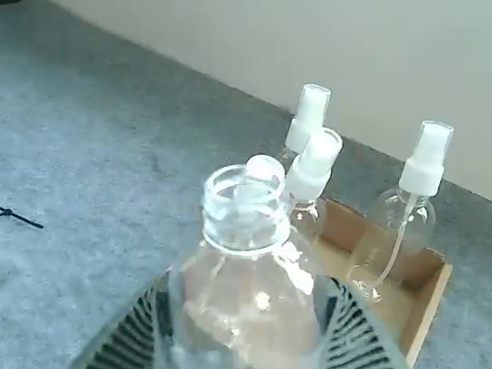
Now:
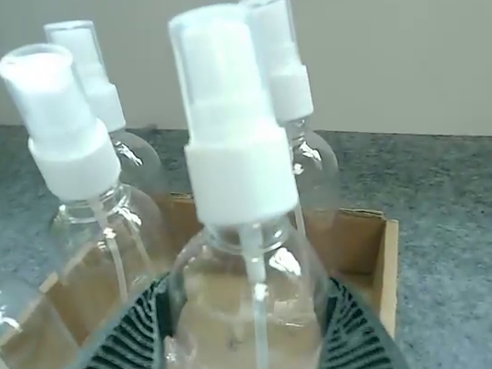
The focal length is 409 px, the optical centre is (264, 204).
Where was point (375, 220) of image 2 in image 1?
[438, 260]
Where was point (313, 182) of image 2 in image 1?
[415, 230]
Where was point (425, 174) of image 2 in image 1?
[481, 234]
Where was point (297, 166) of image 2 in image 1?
[411, 217]
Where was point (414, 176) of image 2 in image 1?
[472, 232]
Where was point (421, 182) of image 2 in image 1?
[475, 239]
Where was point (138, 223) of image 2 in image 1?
[316, 216]
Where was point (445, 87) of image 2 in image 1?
out of view
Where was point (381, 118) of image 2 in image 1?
[465, 176]
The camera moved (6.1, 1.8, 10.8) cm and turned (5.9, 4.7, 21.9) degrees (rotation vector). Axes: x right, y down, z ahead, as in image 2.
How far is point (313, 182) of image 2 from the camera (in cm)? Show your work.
Same point in image 1: (415, 230)
Lens distortion: small
With the camera's turn undone = (415, 230) rotated by (-5.9, -4.7, -21.9) degrees = (386, 219)
Parallax in x = 386 − 313 = 73 px
Pixels from centre = 386 − 264 = 122 px
Depth = (focal length × move right − pixels from centre × move ahead) ÷ parallax = (409 × 6.1 − 122 × 10.8) ÷ 73 = (2494.9 − 1317.6) ÷ 73 = 1177.3 ÷ 73 = 16.1 cm
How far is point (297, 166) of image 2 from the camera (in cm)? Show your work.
Same point in image 1: (411, 217)
Lens distortion: small
With the camera's turn undone = (411, 217) rotated by (-5.9, -4.7, -21.9) degrees = (377, 209)
Parallax in x = 377 − 297 = 80 px
Pixels from centre = 377 − 264 = 113 px
Depth = (focal length × move right − pixels from centre × move ahead) ÷ parallax = (409 × 6.1 − 113 × 10.8) ÷ 80 = (2494.9 − 1220.4) ÷ 80 = 1274.5 ÷ 80 = 15.9 cm
